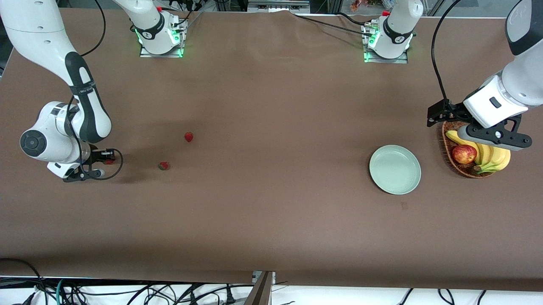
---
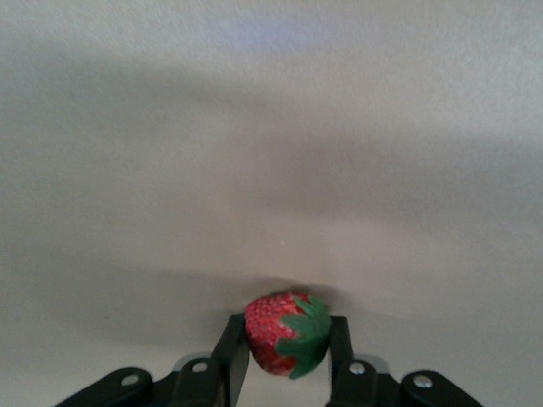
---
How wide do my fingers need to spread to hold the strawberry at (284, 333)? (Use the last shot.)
approximately 3.2 centimeters
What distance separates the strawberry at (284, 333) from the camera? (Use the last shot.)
approximately 14.1 centimeters
